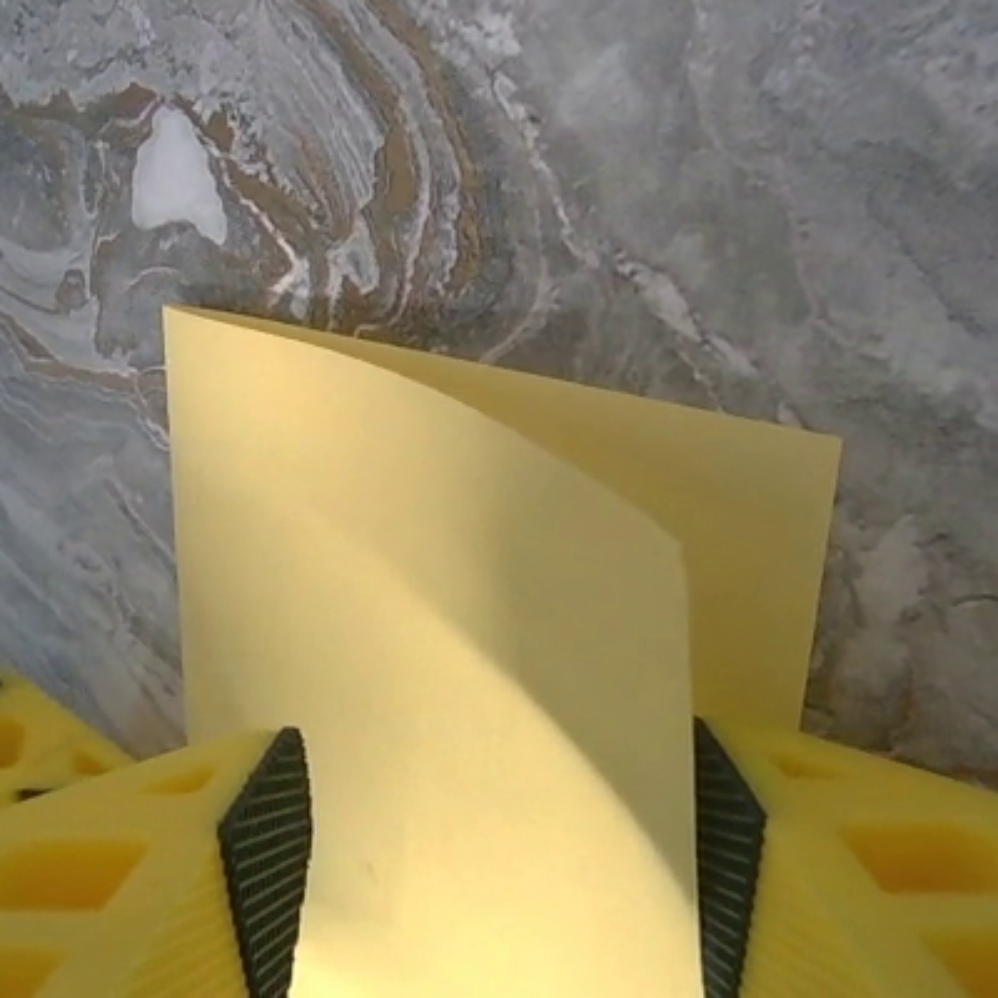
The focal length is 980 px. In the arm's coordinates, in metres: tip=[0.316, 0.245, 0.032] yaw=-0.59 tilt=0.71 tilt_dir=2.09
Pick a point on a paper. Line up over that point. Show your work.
Paper: at (455, 567)
Where the gripper would land: (568, 716)
Offset right in the image ≈ -0.015 m
Offset up in the image ≈ 0.013 m
Image right, in the arm's axes = (cos(yaw), sin(yaw)) = (cos(-0.59), sin(-0.59)) = (0.831, -0.556)
Image up, in the arm's axes = (-sin(yaw), cos(yaw)) = (0.556, 0.831)
Move = offset right · image right + offset up · image up = -0.015 · (0.831, -0.556) + 0.013 · (0.556, 0.831) = (-0.005, 0.019) m
New position = tip + move = (0.316, 0.245) + (-0.005, 0.019) = (0.311, 0.264) m
Length of the move = √((-0.005)² + 0.019²) = 0.01965 m
Already lined up (within 0.02 m)? 0.01965 < 0.02, so yes
